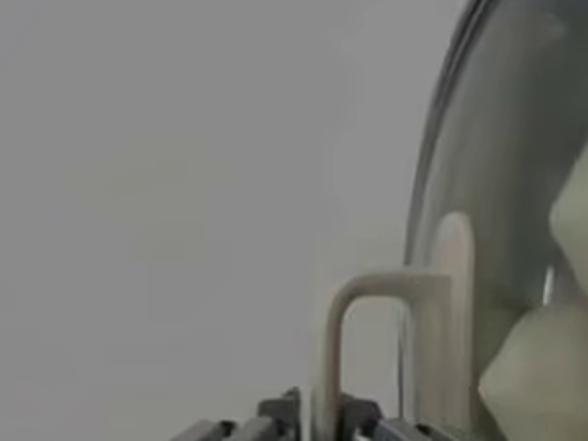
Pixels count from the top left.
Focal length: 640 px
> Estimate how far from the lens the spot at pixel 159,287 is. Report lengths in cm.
approx. 50.6 cm
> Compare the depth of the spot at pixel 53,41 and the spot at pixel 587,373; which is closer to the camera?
the spot at pixel 587,373
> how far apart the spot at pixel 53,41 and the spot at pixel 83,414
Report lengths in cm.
approx. 29.2 cm
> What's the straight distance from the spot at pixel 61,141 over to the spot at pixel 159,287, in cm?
approx. 13.8 cm
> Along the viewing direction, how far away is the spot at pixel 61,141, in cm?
approx. 50.7 cm
